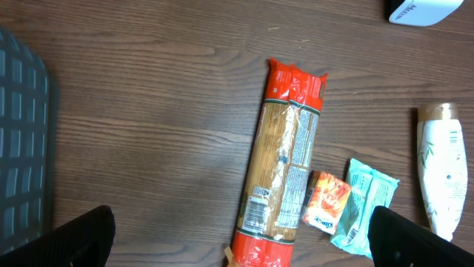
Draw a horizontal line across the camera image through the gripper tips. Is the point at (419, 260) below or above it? In the camera image, the point at (419, 260) is below the gripper tips.
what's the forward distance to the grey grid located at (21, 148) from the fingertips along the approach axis The grey grid located at (21, 148) is 14.3 centimeters ahead.
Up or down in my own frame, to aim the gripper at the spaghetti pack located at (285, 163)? In gripper coordinates, pointing straight at the spaghetti pack located at (285, 163) requires the gripper to move down.
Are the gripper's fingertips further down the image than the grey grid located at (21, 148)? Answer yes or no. Yes.
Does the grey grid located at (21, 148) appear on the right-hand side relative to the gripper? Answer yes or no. No
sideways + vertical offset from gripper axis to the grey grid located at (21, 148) Aligning the claw with the grey grid located at (21, 148) in gripper coordinates takes 22.4 centimeters left and 4.9 centimeters down.
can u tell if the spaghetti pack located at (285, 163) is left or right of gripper Right, I think.
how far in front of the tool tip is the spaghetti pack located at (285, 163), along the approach About 19.9 centimeters.
